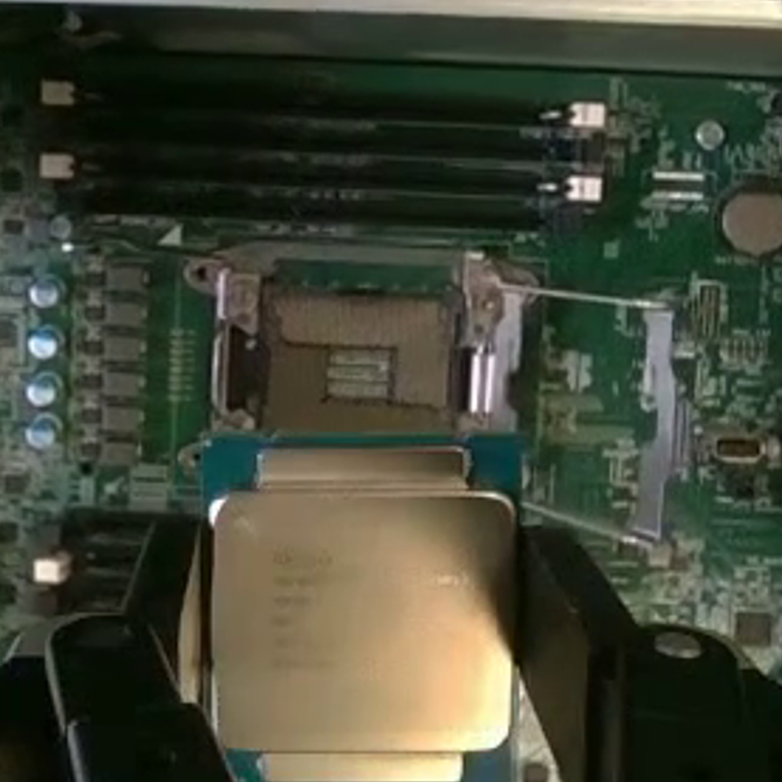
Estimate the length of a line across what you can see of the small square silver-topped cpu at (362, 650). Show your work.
True size ~ 3.3 cm
Opposite edges: (362, 489), (362, 752)
Size in the image = 752 - 489 = 263 px
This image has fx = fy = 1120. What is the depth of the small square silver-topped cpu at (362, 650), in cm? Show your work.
Distance = focal length * true size / size in the image = 1120 * 3.3 / 263 = 14.1 cm
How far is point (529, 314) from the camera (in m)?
0.322
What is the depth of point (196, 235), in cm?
33.1
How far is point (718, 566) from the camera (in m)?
0.333
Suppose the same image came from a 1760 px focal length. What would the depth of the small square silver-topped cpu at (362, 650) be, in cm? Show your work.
Distance = focal length * true size / size in the image = 1760 * 3.3 / 263 = 22.1 cm
